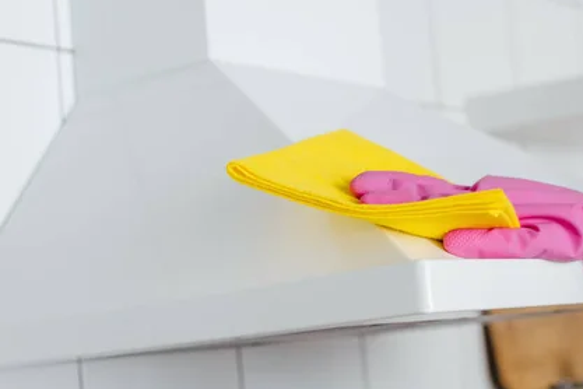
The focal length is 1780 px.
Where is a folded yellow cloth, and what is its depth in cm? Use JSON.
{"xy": [358, 156], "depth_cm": 124.0}
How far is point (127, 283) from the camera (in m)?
1.237
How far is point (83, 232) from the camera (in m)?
1.293
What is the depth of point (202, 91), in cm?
131.7
